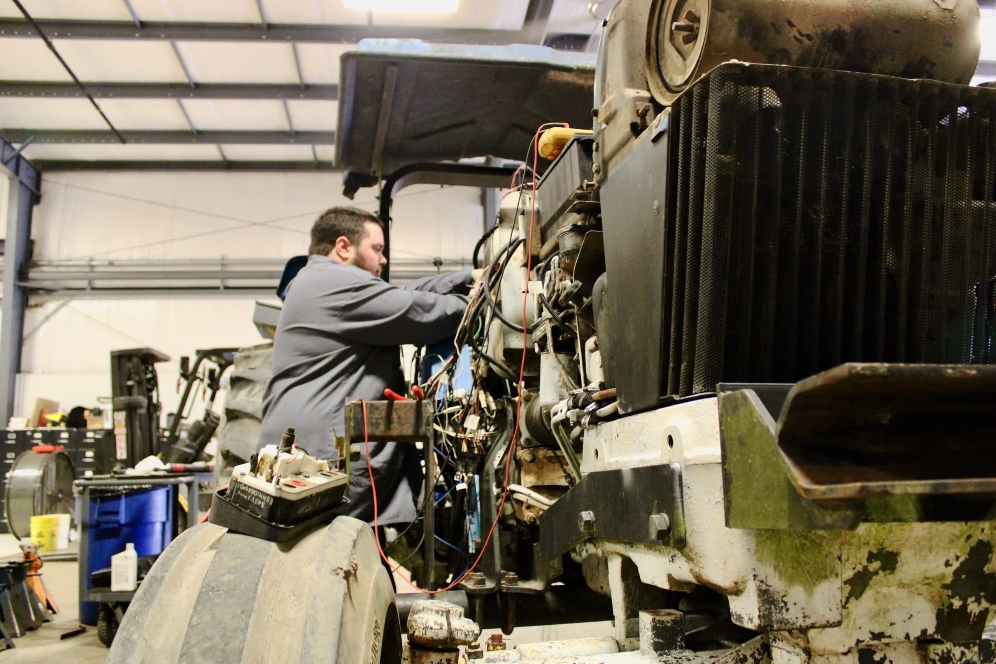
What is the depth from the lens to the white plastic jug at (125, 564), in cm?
424.2
